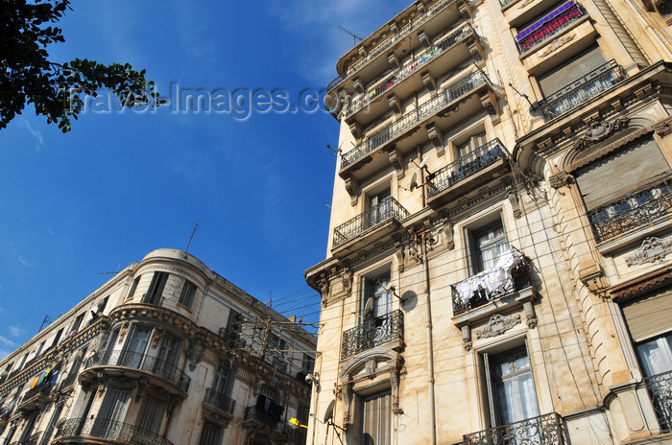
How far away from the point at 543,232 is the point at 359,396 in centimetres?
707

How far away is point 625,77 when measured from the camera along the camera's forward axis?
13.1 m

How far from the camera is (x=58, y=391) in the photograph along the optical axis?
28.6 m

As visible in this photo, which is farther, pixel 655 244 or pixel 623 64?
pixel 623 64

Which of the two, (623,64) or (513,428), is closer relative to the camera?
(513,428)

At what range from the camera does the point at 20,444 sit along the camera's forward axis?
29.0 metres

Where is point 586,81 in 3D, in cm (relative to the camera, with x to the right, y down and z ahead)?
(732, -412, 1423)

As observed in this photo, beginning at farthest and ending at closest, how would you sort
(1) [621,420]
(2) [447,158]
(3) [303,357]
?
(3) [303,357], (2) [447,158], (1) [621,420]

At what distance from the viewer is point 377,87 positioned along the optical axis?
75.4ft

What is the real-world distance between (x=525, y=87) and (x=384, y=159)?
613cm

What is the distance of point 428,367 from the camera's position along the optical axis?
13.0m

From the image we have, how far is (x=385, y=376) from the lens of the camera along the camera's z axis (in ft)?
45.3

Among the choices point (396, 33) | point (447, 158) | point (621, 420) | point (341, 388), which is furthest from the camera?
point (396, 33)

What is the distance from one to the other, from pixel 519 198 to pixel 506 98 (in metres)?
4.87

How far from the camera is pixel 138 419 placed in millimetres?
24172

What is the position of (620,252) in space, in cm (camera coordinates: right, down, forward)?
(623, 66, 1062)

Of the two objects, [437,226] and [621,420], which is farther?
[437,226]

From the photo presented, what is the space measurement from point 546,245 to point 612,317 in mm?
2952

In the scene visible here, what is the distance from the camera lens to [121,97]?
8875mm

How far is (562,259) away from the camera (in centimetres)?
1207

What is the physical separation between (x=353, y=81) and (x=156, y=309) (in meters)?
16.4

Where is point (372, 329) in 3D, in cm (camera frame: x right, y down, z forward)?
(113, 336, 1523)

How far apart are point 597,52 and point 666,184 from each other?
6.48 metres
